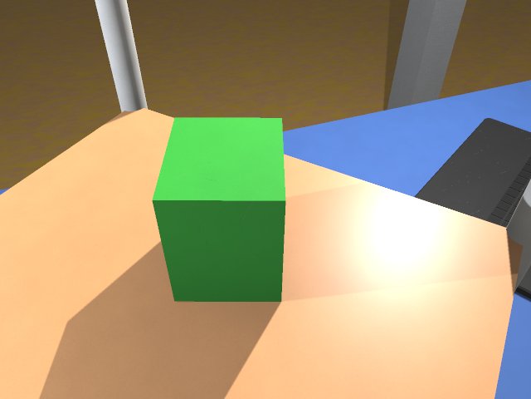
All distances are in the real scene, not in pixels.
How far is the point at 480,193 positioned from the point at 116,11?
1.936 feet

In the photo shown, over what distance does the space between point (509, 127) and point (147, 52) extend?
213.7cm

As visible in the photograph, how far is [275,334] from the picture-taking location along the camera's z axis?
199mm

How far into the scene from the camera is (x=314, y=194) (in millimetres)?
266

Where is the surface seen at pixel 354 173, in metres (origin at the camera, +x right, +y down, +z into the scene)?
(0.144, -0.042, 0.744)

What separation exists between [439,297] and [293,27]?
2798mm

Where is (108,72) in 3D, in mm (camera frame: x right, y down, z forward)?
(-806, -648, 2360)

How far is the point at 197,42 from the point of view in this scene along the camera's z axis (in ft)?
8.631

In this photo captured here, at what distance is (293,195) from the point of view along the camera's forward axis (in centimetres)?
26.5

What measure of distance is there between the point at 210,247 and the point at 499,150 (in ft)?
2.370

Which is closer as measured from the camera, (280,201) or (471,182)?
(280,201)

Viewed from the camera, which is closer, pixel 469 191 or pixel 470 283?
pixel 470 283

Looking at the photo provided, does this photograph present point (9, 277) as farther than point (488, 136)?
No

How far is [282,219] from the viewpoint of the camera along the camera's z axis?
0.176 meters

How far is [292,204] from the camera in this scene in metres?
0.260

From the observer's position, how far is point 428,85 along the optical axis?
167.4 cm

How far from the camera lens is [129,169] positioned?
282mm
